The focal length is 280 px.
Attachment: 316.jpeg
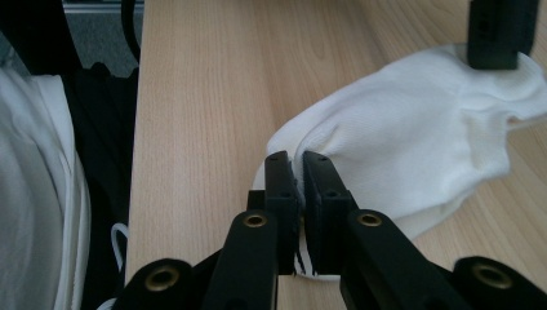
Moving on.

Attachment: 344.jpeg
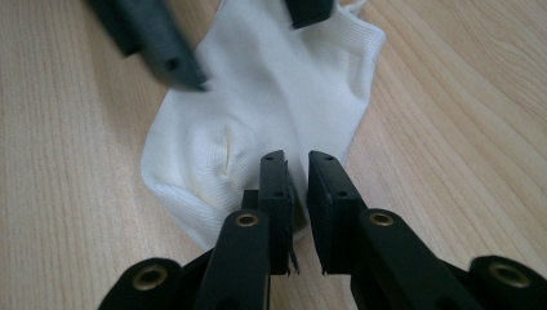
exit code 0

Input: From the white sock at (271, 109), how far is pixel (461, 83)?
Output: about 4.3 inches
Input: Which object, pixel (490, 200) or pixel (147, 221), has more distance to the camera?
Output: pixel (490, 200)
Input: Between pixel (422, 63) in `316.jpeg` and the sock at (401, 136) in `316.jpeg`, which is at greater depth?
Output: pixel (422, 63) in `316.jpeg`
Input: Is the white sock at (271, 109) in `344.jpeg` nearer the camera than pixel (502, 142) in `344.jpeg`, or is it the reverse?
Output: the white sock at (271, 109) in `344.jpeg`
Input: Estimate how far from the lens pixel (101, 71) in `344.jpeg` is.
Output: about 5.0 inches
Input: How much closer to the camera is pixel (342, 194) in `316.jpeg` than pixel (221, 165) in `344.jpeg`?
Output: 0.8 inches
